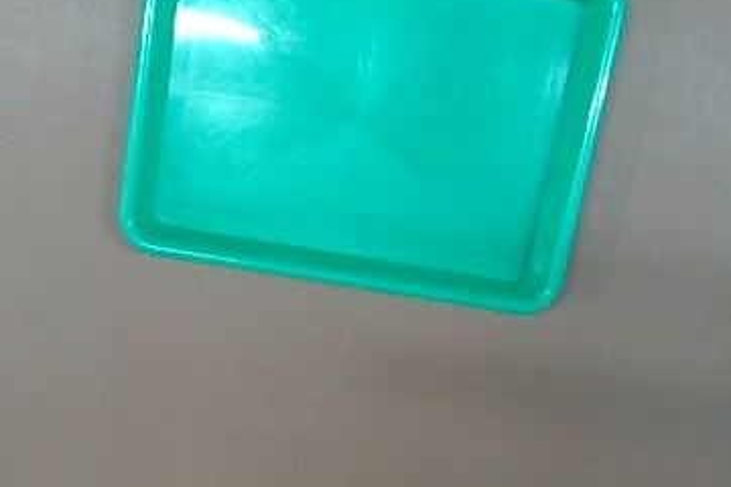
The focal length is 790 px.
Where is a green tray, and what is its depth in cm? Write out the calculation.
Pixel: (368, 104)
Edge pixels: (136, 72), (593, 145)
Apparent size = sqrt((593 - 136)^2 + (145 - 72)^2) = 463 px
Real size ≈ 33.5 cm
Depth = focal length * real size / apparent size = 790 * 33.5 / 463 = 57.2 cm
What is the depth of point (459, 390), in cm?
63.6
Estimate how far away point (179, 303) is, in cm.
62.8
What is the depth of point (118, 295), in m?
0.63
